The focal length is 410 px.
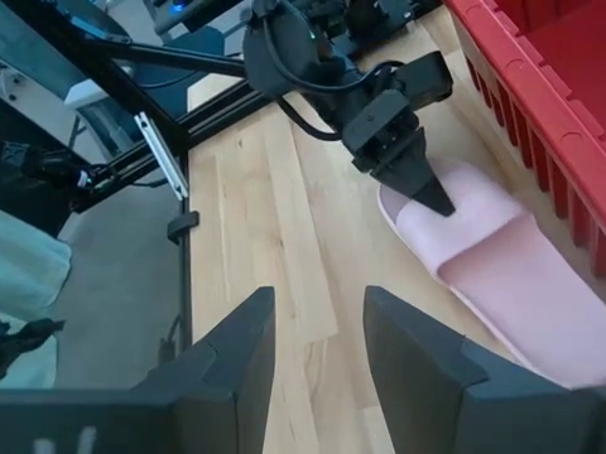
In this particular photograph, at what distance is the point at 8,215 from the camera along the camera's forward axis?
6.955 feet

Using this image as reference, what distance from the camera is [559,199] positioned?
1.172 ft

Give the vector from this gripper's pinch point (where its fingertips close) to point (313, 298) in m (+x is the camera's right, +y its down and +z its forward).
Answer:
(0.006, 0.062, 0.361)

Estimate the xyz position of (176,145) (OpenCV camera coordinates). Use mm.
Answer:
(-225, -144, 718)

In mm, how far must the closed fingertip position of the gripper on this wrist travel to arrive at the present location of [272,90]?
262

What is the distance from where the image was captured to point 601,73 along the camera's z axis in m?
0.42

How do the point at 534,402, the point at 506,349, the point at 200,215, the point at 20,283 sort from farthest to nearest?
the point at 20,283 → the point at 200,215 → the point at 506,349 → the point at 534,402

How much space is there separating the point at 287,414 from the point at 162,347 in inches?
7.08

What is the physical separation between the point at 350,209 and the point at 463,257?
0.15 m

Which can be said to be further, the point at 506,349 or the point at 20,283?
the point at 20,283

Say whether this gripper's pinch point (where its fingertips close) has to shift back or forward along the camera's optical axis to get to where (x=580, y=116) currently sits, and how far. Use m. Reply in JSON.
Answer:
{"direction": "forward", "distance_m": 0.111}

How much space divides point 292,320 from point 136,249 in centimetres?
179.3

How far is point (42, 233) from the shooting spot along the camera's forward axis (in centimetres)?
225.5

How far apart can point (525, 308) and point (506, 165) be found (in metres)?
0.15

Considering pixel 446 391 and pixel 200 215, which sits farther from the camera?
pixel 200 215

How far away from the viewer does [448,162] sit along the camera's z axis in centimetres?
42.6

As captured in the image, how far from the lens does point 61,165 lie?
73.3cm

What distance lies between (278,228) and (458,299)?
9.60 inches

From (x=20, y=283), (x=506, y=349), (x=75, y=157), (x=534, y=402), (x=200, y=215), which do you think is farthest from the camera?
(x=20, y=283)

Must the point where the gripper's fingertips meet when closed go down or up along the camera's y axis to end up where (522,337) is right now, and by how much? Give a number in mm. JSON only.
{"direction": "down", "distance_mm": 75}

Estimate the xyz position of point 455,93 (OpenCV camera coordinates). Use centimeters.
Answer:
(18.7, -16.4, 51.3)

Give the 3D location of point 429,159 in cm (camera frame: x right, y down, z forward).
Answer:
(13.5, -7.2, 44.6)

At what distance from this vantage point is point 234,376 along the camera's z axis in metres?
0.06

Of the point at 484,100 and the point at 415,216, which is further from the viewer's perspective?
the point at 484,100

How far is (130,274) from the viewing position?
1.99 metres

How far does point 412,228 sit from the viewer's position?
1.281 feet

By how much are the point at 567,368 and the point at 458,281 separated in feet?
0.35
